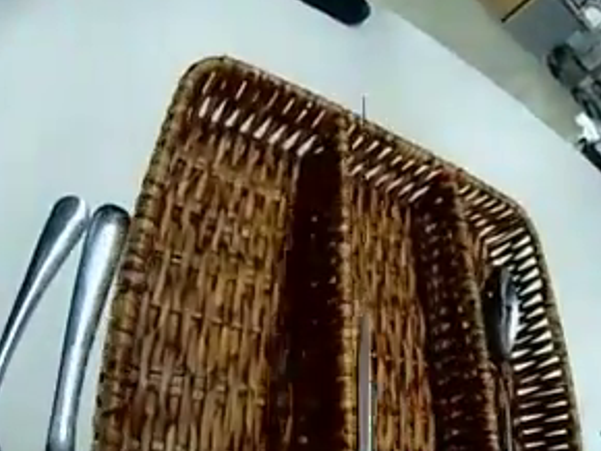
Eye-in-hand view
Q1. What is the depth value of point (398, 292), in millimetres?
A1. 250 millimetres or so.

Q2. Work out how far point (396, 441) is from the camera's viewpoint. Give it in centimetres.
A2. 19.6 centimetres.

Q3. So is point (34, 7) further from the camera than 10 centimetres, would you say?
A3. Yes

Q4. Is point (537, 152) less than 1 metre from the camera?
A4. Yes

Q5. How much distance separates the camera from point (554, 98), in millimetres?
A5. The depth is 3920 millimetres.

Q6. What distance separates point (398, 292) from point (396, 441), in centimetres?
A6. Straight line: 8.8 centimetres.

